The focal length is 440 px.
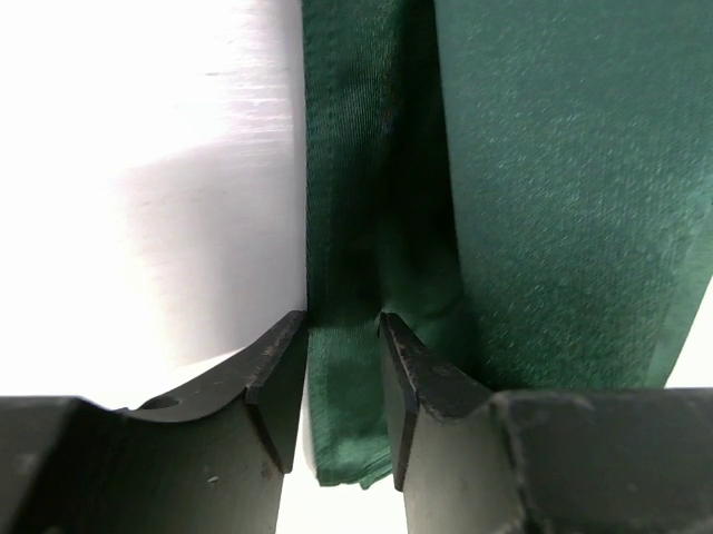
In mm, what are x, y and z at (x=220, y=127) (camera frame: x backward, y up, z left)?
(-109, 37, 35)

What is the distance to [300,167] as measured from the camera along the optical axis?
12.3 cm

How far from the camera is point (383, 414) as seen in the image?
0.190 meters

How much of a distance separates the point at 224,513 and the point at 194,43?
0.096 meters

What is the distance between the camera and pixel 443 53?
0.356 ft

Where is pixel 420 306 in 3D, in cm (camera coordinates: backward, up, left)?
(-16.3, -1.2, -2.3)

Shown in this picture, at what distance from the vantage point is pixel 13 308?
0.362ft

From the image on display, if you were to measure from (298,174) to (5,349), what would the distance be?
0.299 ft

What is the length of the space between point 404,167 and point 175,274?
0.245ft

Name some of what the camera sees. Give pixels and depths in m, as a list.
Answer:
- napkin (557,200): 0.102 m

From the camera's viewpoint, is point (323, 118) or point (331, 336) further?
point (331, 336)

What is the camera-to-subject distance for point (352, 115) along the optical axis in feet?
0.391

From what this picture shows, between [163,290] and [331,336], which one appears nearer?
[163,290]

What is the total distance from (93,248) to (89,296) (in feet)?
0.048

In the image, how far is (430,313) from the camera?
16.6 centimetres

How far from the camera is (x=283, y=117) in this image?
11.4 cm

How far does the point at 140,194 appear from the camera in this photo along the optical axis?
0.358 feet
